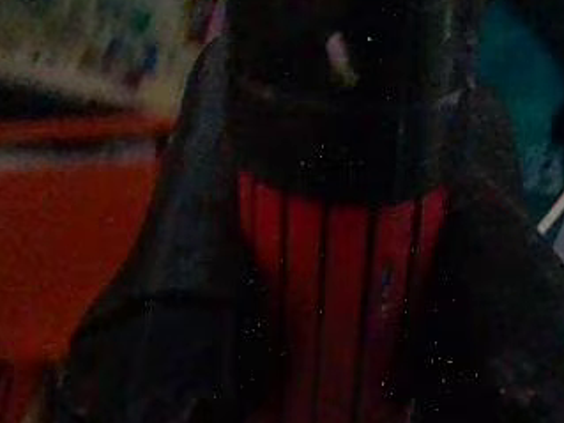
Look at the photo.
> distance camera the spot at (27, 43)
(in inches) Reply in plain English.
From where the picture was taken, the spot at (27, 43) is about 16.4 in away.
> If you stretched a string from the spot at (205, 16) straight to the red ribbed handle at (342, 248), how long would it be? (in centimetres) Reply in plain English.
Going straight from the spot at (205, 16) to the red ribbed handle at (342, 248) covers 41.8 cm.
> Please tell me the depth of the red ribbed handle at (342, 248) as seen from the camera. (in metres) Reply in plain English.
In this image, the depth of the red ribbed handle at (342, 248) is roughly 0.063 m.
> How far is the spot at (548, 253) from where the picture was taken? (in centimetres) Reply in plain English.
In this image, the depth of the spot at (548, 253) is roughly 6.7 cm.
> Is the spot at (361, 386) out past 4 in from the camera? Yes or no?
No.
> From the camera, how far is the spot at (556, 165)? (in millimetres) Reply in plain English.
Seen from the camera, the spot at (556, 165) lies at a depth of 609 mm.
